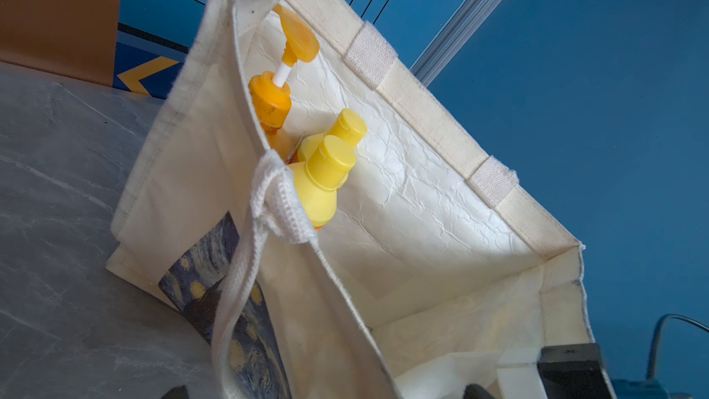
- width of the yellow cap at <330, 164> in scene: 0.028 m
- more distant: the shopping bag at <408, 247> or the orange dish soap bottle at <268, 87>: the shopping bag
